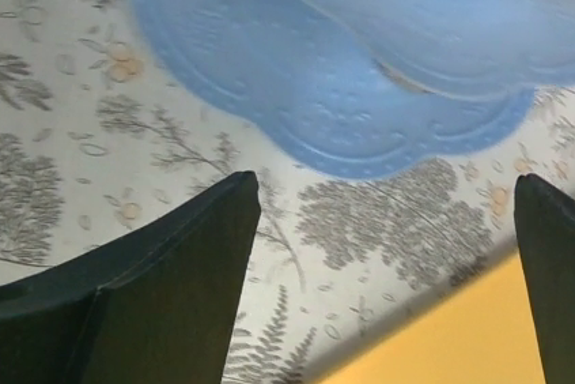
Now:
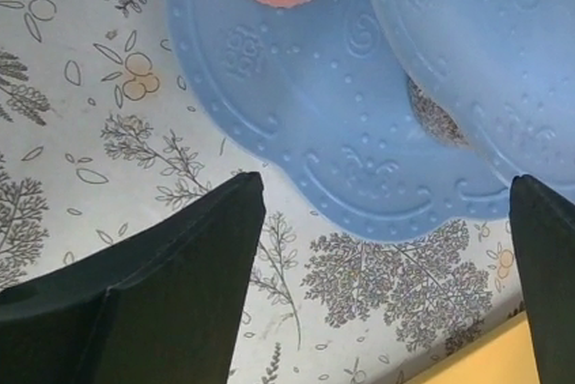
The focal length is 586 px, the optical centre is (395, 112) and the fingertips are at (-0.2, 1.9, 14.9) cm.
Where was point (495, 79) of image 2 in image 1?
out of view
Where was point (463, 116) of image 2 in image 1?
[359, 29]
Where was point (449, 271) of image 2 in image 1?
[441, 211]
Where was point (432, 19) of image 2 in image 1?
out of view
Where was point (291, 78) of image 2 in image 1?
[254, 47]
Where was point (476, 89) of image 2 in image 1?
[370, 4]
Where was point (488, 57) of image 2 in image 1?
out of view
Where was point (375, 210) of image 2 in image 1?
[350, 154]
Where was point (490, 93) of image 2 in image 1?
[385, 7]
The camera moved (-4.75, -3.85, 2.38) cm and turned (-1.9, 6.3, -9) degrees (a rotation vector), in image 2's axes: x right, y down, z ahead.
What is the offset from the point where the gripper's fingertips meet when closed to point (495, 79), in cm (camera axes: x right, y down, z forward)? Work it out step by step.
Match in image 1: out of view, so can't triangulate
Estimated depth ≈ 17.5 cm
Right of the camera = (x - centre x) * depth / focal length = (495 - 395) * 17.5 / 586 = 3.0 cm
Down from the camera = (y - centre y) * depth / focal length = (79 - 112) * 17.5 / 586 = -1.0 cm
Offset = (right, down, depth) - fingertips = (3.0, -1.0, 17.5) - (-0.2, 1.9, 14.9) = (3.2, -2.9, 2.6) cm
Between the fingers? no
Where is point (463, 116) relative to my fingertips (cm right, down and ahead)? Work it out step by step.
Match in image 1: (359, 29)
Lens distortion: small
With the camera's turn undone = (359, 29) rotated by (1.9, -6.3, 9) degrees = (309, -2)
Parallax in x = 309 - 463 = -154 px
Pixels from centre = 309 - 395 = -86 px
Depth = (focal length * move right - pixels from centre * move ahead) / parallax = (586 * (-4.75) - (-86) * 2.38) / (-154) = (-2783.5 - (-204.68)) / (-154) = -2578.82 / (-154) = 16.7 cm
Right of the camera = (x - centre x) * depth / focal length = (463 - 395) * 16.7 / 586 = 1.9 cm
Down from the camera = (y - centre y) * depth / focal length = (116 - 112) * 16.7 / 586 = 0.1 cm
Offset = (right, down, depth) - fingertips = (1.9, 0.1, 16.7) - (-0.2, 1.9, 14.9) = (2.1, -1.8, 1.8) cm
Between the fingers? no
